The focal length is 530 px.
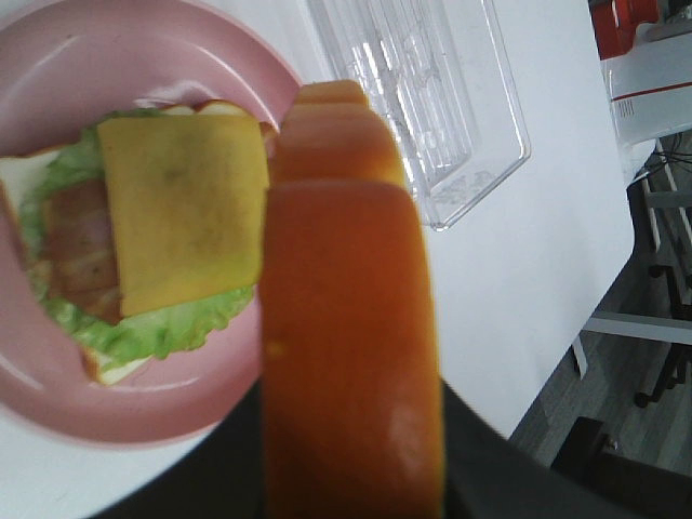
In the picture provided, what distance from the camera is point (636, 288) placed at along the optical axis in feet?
8.665

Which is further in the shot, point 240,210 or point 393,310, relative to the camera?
point 240,210

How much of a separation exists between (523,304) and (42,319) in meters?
0.419

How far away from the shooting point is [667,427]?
2.864 metres

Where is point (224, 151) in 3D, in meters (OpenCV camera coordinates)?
(-0.059, -0.041, 0.263)

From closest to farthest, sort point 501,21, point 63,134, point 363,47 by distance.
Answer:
point 63,134 → point 363,47 → point 501,21

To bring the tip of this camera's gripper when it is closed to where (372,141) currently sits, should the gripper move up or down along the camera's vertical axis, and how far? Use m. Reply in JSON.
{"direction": "up", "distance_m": 0.046}

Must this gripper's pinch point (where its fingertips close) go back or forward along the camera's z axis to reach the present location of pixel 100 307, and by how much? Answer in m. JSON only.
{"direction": "forward", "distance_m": 0.107}

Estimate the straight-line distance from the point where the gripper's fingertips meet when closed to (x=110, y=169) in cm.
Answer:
15.8

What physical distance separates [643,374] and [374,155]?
302.2 cm

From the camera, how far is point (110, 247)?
0.229m

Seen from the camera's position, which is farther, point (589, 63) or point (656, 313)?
point (656, 313)

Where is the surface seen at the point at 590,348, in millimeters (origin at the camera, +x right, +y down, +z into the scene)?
(1024, 469, 2231)

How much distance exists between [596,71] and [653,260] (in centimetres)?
254.8

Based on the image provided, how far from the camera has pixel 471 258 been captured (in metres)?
0.465

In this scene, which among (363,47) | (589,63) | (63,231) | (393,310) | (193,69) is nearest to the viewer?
(393,310)

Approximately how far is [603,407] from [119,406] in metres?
2.489

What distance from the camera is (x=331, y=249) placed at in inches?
2.39

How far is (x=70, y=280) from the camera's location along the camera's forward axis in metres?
0.217

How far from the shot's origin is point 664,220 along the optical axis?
2878mm

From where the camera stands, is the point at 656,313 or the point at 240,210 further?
the point at 656,313

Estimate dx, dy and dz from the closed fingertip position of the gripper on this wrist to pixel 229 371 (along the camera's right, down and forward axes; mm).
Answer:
(-62, 42, 170)

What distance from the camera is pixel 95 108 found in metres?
0.254

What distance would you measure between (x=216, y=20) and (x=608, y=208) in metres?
0.542

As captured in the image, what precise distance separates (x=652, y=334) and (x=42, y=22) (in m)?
2.078

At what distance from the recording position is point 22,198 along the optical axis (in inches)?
8.49

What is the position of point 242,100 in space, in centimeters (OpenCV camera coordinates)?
(-5.6, -7.6, 29.8)
